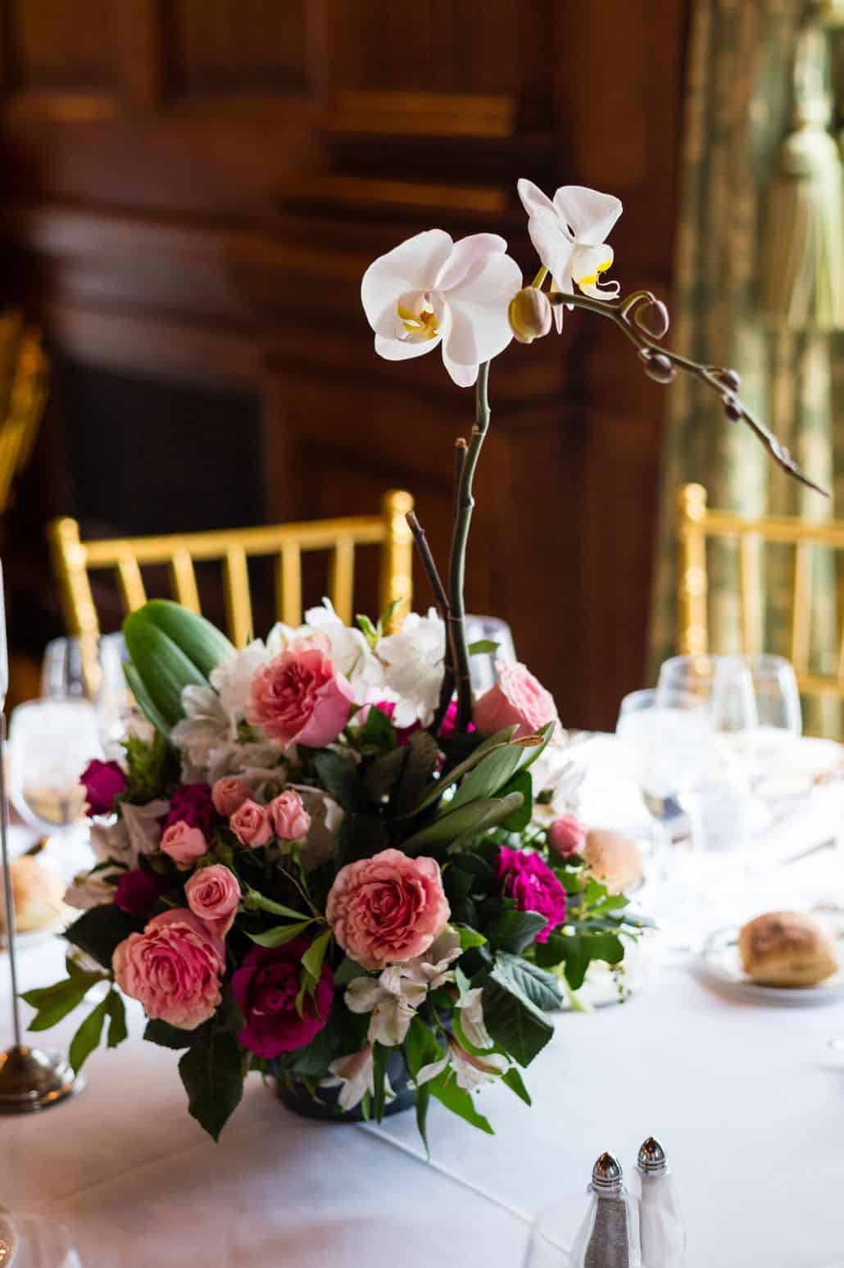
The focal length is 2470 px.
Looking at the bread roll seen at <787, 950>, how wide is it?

approximately 0.3 ft

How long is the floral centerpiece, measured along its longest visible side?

approximately 2.4 ft

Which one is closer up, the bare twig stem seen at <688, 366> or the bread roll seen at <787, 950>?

the bare twig stem

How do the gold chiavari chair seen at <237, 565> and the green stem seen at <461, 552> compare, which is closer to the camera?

the green stem

